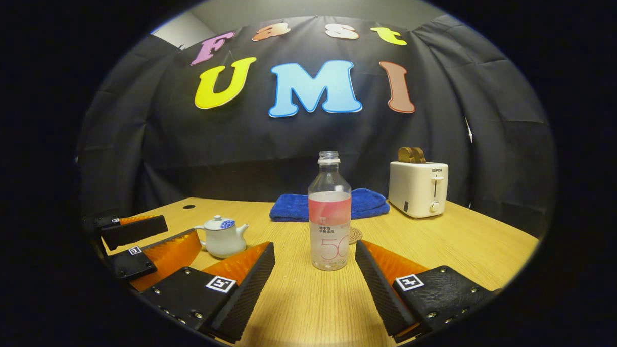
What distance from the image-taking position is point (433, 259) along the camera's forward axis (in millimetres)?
165

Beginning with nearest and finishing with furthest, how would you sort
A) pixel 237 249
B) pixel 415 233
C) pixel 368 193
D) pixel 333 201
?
pixel 333 201, pixel 237 249, pixel 415 233, pixel 368 193

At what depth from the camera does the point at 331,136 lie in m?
0.561

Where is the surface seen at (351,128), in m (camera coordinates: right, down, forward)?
(0.158, -0.189, 0.557)

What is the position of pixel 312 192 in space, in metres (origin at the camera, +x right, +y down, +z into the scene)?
(0.005, 0.026, 0.195)

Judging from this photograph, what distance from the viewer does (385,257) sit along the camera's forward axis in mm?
97

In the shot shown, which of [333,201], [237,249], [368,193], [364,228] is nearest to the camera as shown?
[333,201]

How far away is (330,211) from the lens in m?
0.183

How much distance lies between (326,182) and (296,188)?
1.325ft

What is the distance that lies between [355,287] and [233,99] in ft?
2.446

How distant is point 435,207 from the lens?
0.307 meters

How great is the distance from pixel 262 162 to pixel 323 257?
0.463 m

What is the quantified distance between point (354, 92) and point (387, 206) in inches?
19.47

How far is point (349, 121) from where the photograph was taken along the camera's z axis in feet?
1.818

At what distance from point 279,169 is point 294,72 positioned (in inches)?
18.14

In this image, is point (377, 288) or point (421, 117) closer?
point (377, 288)

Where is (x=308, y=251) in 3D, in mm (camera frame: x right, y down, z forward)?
(-1, 162, 261)

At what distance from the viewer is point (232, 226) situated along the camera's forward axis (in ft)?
0.772

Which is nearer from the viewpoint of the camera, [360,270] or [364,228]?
[360,270]

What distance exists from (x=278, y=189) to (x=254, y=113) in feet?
1.133

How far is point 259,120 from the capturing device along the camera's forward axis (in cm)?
55.5

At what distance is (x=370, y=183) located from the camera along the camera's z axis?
22.86 inches

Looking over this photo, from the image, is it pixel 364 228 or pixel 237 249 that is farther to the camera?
pixel 364 228
